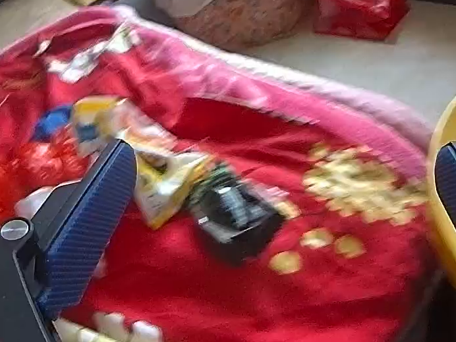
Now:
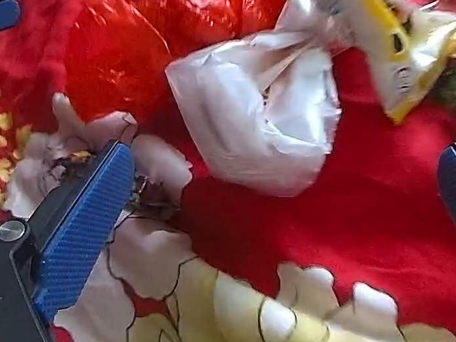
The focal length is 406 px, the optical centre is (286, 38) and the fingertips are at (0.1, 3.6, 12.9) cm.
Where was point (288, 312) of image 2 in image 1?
[93, 334]
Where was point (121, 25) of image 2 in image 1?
out of view
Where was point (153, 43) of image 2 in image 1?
[13, 192]
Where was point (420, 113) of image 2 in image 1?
[176, 220]
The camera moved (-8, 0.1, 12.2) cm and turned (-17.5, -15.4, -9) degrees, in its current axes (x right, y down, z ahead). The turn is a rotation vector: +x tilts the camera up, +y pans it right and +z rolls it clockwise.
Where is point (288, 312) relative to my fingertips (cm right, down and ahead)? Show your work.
In image 1: (93, 334)
Lens distortion: too large to triangulate
Estimated depth ≈ 11.6 cm
Right of the camera ≈ 0.1 cm
Down from the camera ≈ 9.4 cm
From the fingertips = (right, down, depth) - fingertips = (0.1, 9.4, 11.6) - (0.1, 3.6, 12.9) = (0.0, 5.8, -1.3) cm
Between the fingers? no
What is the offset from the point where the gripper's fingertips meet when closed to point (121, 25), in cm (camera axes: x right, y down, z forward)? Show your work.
In image 1: out of view, so can't triangulate
Estimated depth ≈ 18.3 cm
Right of the camera ≈ -7.9 cm
Down from the camera ≈ -0.6 cm
From the fingertips = (right, down, depth) - fingertips = (-7.9, -0.6, 18.3) - (0.1, 3.6, 12.9) = (-8.0, -4.2, 5.4) cm
Between the fingers? no
